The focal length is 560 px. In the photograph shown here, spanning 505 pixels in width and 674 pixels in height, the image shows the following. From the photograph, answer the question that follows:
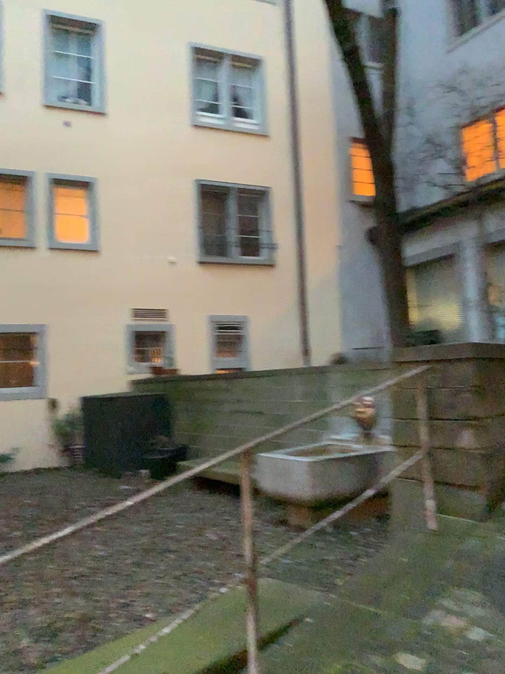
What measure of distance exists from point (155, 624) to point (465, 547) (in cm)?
150

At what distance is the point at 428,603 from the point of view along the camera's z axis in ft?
6.94

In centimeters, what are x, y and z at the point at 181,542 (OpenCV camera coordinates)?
(-57, 172, 453)

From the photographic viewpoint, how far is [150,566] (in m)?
4.04

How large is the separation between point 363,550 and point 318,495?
2.58ft

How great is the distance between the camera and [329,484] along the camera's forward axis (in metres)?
4.55

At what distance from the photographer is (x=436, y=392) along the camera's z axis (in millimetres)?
3014

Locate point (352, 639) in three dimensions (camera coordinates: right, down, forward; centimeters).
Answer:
(36, 110, 198)

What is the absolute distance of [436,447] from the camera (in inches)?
117

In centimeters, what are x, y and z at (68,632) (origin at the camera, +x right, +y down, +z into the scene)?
(-103, 170, 315)

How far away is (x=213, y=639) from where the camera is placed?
2354 mm

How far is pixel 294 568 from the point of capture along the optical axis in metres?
3.52

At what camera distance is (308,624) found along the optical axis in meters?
2.19

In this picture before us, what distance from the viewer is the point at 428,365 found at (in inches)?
119
